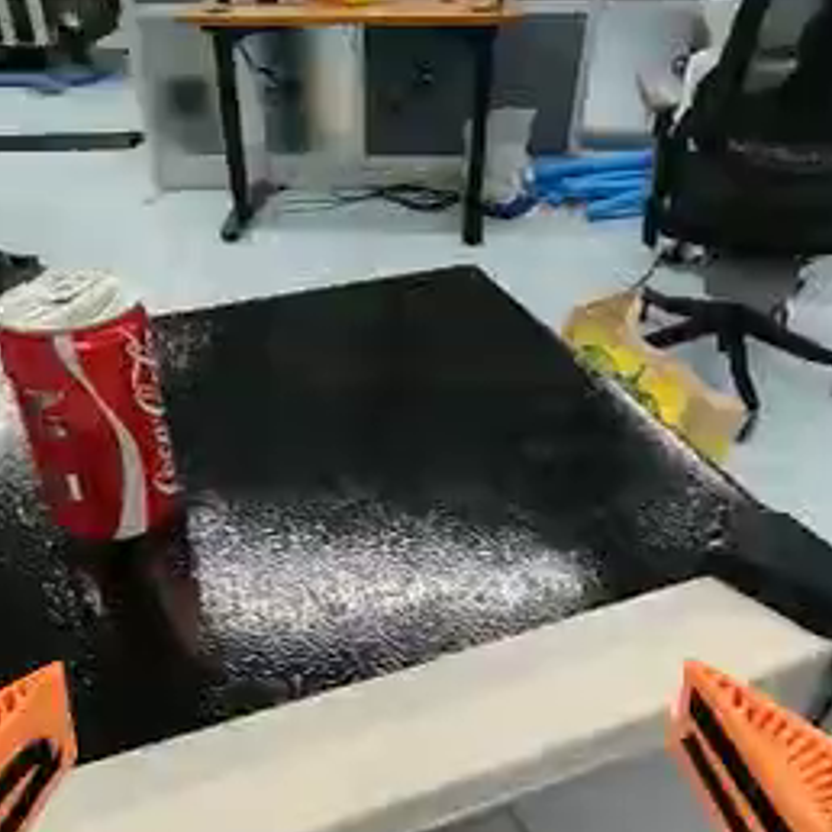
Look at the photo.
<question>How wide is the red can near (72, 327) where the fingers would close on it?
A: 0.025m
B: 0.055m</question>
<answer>B: 0.055m</answer>
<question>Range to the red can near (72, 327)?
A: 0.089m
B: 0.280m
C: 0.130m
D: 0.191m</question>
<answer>B: 0.280m</answer>
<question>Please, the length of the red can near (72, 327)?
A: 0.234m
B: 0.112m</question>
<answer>B: 0.112m</answer>
